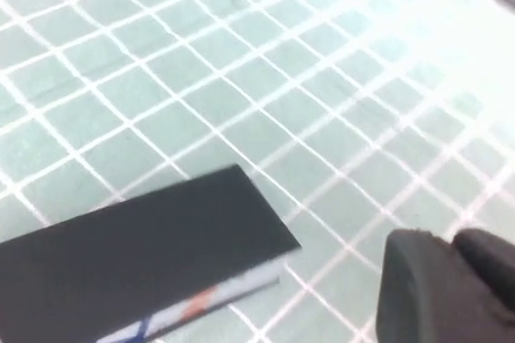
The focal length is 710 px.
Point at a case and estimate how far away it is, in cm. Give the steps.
Location: (129, 267)
Endpoints: (97, 209), (159, 336)
Size in pixels = √((159 − 97)² + (336 − 209)²) = 141 px
Real size ≈ 7.5 cm
Depth = focal length × real size / size in pixels = 710 × 7.5 / 141 = 37.8 cm
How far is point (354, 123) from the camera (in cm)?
53.4
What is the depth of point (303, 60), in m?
0.570
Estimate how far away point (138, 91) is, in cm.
49.6
